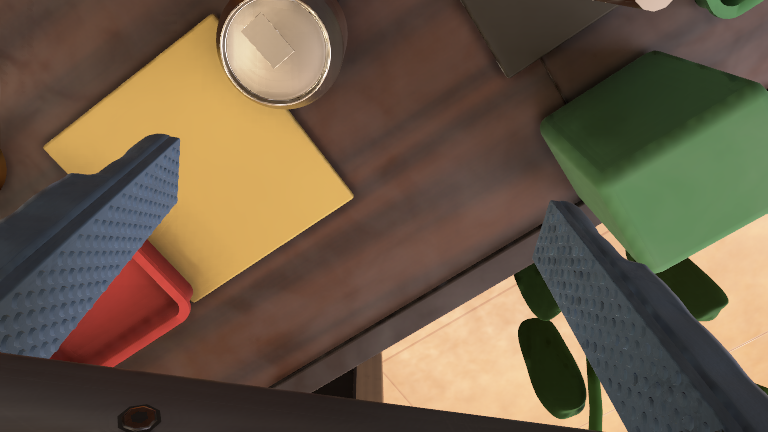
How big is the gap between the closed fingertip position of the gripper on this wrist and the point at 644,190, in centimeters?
16.0

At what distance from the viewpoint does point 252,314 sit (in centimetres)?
45.6

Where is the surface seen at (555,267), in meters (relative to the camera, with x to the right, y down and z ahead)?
(0.057, 0.017, 0.194)

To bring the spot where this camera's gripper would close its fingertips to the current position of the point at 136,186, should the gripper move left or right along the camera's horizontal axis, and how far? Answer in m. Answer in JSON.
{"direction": "left", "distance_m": 0.060}

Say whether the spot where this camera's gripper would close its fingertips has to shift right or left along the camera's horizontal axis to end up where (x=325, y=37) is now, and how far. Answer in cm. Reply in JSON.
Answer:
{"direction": "left", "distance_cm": 2.2}

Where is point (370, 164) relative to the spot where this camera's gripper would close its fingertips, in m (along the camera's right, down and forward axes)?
(-0.003, -0.030, 0.202)

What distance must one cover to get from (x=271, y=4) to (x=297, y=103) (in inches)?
1.98

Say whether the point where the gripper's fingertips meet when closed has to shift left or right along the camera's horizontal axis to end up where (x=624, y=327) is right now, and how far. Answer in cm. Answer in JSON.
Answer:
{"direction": "right", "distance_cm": 6.6}

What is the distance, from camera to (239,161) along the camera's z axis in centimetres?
40.0

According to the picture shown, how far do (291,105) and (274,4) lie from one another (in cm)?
5.1

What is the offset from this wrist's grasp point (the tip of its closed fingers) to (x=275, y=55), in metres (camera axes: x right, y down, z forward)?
(-0.047, -0.074, 0.085)

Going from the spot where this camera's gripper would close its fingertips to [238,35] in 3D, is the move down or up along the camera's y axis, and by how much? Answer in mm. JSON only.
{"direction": "up", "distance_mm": 83}

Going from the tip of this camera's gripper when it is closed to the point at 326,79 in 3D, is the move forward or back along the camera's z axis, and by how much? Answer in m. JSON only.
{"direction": "forward", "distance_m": 0.095}

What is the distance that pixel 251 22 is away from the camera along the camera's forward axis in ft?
0.940

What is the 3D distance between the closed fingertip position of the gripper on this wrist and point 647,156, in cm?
15.8

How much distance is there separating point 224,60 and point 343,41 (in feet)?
0.201

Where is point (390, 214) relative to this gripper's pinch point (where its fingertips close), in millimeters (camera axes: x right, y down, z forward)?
(11, 4, 217)

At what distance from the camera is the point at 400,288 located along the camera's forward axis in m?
0.450

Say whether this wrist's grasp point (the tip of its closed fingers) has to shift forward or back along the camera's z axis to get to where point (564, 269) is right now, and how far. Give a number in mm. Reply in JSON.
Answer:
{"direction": "back", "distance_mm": 21}

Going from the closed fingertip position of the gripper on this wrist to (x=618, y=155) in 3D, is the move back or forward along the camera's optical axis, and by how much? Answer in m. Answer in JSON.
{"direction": "forward", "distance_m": 0.089}
